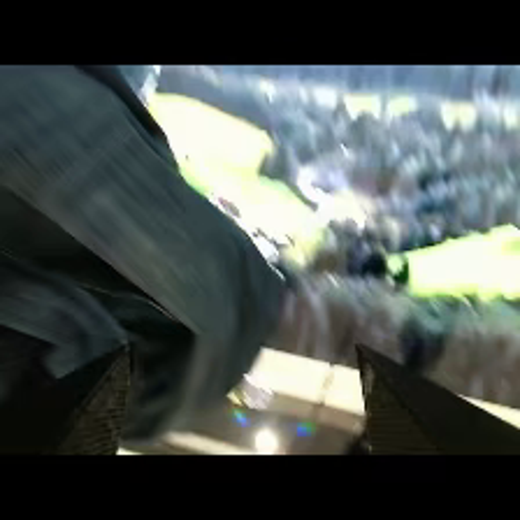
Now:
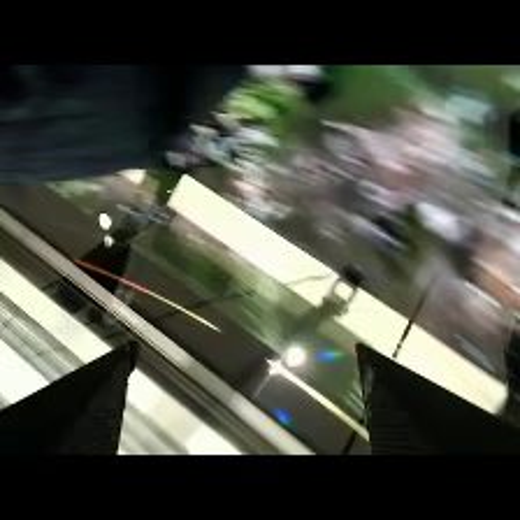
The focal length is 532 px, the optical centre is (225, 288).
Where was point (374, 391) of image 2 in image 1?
on the gripper
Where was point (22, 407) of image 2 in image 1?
on the gripper
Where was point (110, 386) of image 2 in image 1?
on the gripper
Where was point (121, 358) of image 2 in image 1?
on the gripper
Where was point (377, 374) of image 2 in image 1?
on the gripper
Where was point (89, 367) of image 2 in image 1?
on the gripper
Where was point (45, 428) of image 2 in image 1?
on the gripper
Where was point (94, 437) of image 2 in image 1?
on the gripper
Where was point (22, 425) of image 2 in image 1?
on the gripper
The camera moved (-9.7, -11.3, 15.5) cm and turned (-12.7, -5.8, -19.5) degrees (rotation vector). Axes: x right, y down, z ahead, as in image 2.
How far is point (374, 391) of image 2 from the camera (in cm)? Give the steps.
Same point in image 1: it moves with the camera, so can't triangulate
Estimated depth ≈ 14.9 cm
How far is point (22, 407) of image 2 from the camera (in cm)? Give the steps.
Same point in image 1: it moves with the camera, so can't triangulate
Estimated depth ≈ 11.8 cm
